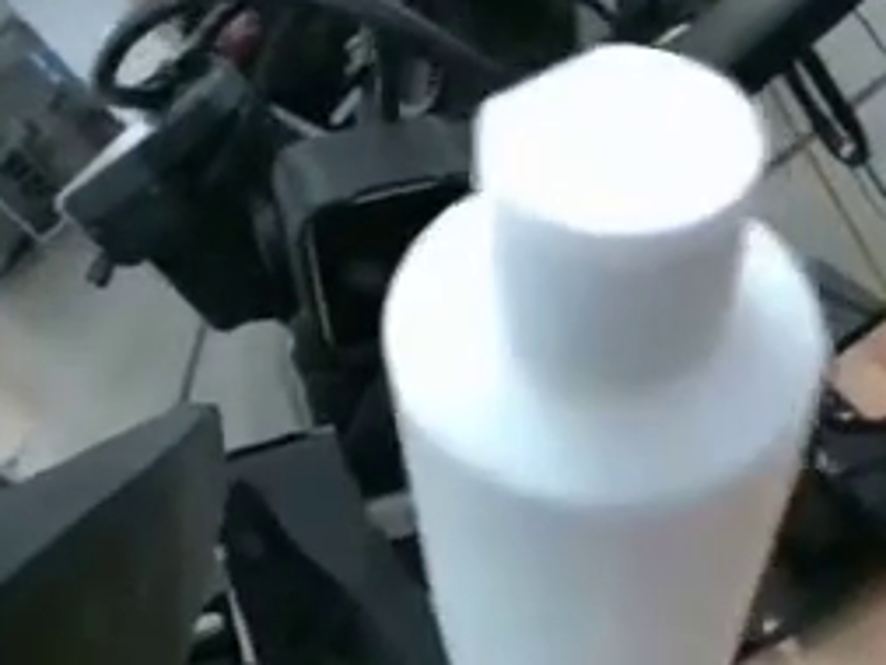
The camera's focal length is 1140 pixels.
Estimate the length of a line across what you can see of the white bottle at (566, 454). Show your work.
Actual span ~ 4.5 cm
Opposite edges: (411, 481), (814, 412)
Apparent span = sqrt((814 - 411)**2 + (481 - 412)**2) = 409 px
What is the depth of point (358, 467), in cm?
26.4
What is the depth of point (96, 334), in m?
4.79
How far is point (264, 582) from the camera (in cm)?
24.0
